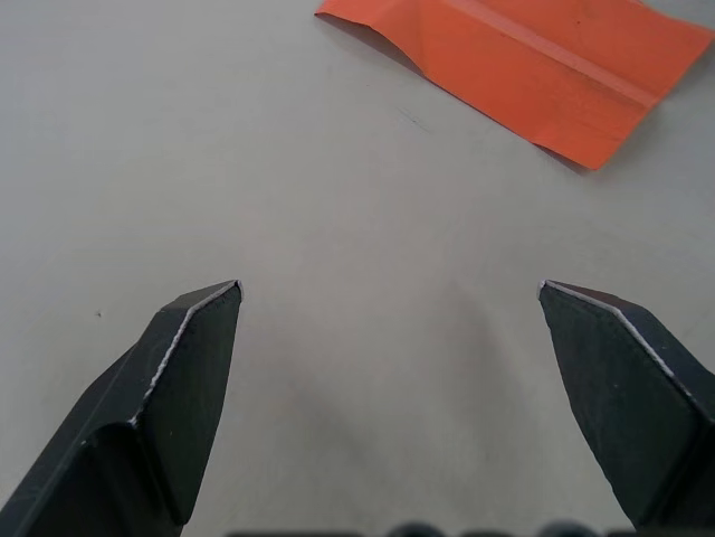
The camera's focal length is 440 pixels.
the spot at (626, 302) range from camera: 8 centimetres
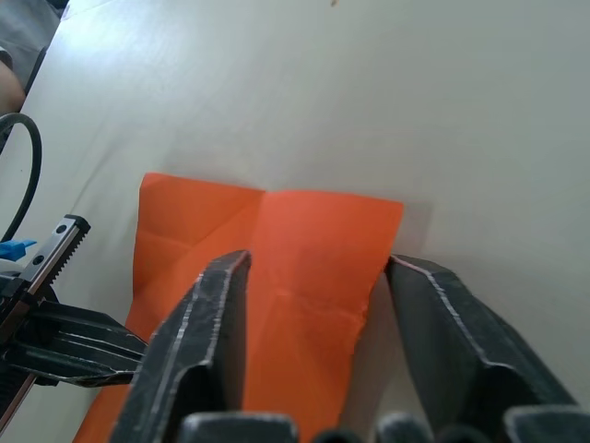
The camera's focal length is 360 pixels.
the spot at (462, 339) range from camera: 6 centimetres
